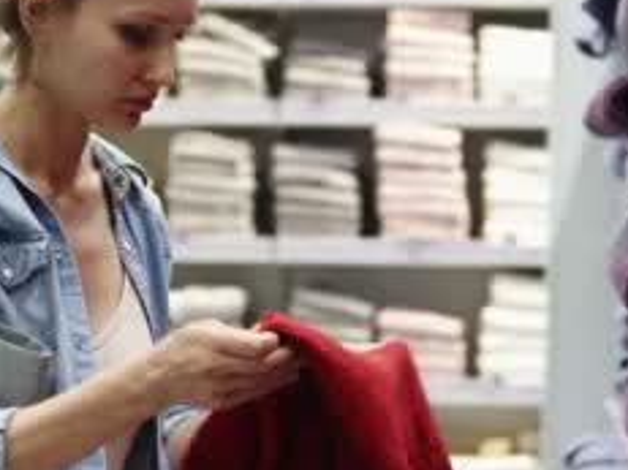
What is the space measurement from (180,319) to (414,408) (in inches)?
100

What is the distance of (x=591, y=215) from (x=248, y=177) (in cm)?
149

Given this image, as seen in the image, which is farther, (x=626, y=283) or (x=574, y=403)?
(x=574, y=403)

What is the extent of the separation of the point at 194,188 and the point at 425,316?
77 centimetres

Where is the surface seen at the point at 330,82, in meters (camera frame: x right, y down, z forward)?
(0.05, -0.45, 4.62)

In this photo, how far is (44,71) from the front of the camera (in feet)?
6.37

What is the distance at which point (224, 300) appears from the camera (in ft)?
14.8

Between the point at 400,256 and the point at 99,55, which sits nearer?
the point at 99,55

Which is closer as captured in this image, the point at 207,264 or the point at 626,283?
the point at 626,283

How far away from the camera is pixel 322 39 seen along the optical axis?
16.7 ft

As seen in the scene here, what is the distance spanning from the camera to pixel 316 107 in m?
4.41

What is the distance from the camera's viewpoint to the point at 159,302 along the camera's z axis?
2.14 metres

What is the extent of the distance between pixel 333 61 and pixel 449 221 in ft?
1.97

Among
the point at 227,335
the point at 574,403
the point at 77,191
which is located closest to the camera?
the point at 227,335

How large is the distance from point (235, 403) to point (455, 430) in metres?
3.14

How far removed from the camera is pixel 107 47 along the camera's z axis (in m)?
1.90

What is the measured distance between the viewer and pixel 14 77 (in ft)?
6.52

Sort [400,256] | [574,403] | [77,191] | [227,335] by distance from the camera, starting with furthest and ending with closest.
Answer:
[400,256] → [574,403] → [77,191] → [227,335]

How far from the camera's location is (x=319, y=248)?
14.3 ft

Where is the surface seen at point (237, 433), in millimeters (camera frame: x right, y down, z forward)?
(-98, 257, 2010)

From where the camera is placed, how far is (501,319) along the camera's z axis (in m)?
4.43

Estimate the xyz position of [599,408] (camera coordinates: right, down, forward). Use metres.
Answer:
(0.61, 0.37, 3.28)

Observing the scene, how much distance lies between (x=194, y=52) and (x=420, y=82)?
658 mm
